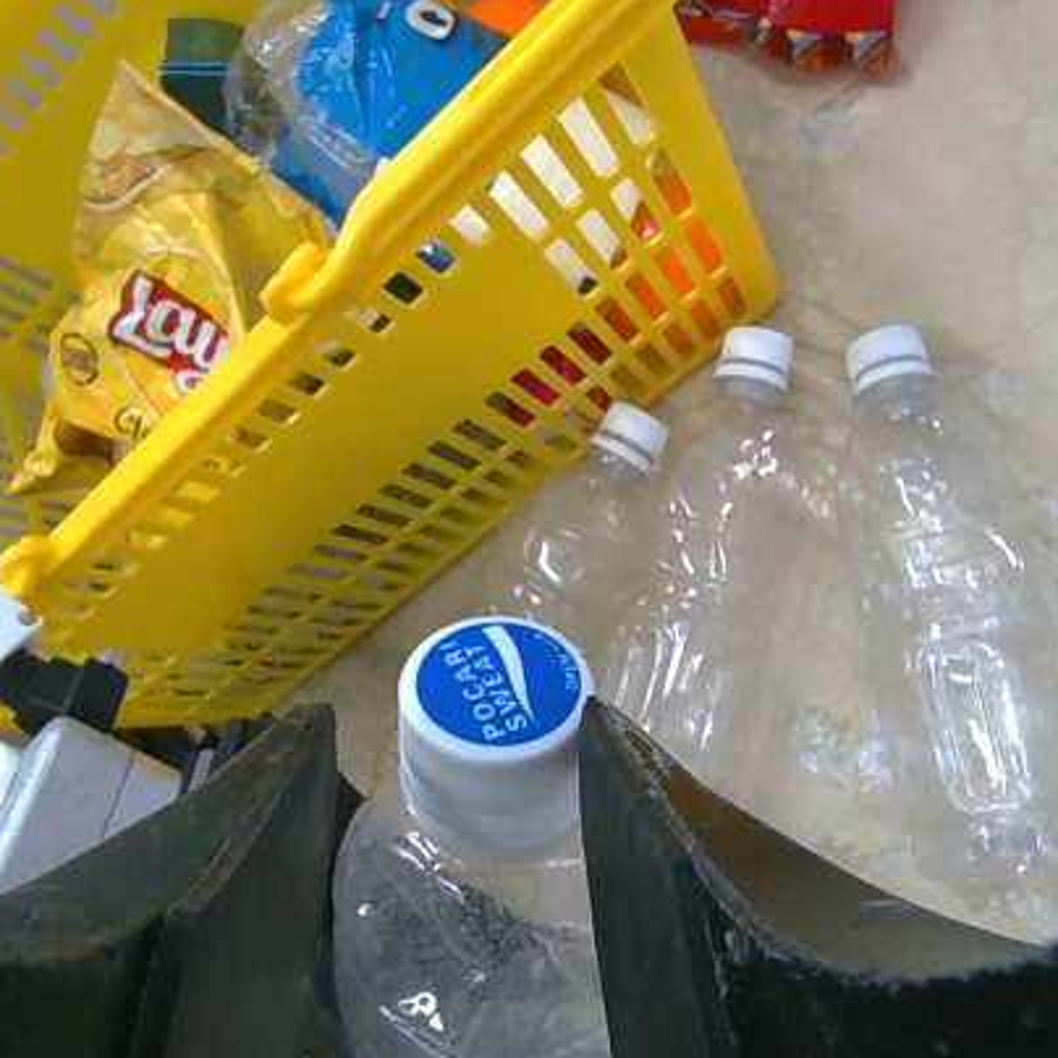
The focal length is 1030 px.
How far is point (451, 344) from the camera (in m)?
0.385
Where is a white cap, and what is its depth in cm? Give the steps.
Pixel: (496, 690)
Edges: (477, 844), (504, 616)
Span in the image = sqrt((504 - 477)^2 + (844 - 616)^2) = 230 px
Actual span: about 3.5 cm
Distance from the camera = focal length * actual span / span in the image = 1030 * 3.5 / 230 = 15.7 cm
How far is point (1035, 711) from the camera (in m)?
0.391
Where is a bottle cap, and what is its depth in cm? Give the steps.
Pixel: (758, 354)
Edges: (723, 348), (792, 362)
Span in the image = sqrt((792 - 723)^2 + (362 - 348)^2) = 70 px
Actual span: about 3.0 cm
Distance from the camera = focal length * actual span / span in the image = 1030 * 3.0 / 70 = 44.1 cm
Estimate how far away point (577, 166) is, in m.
0.332
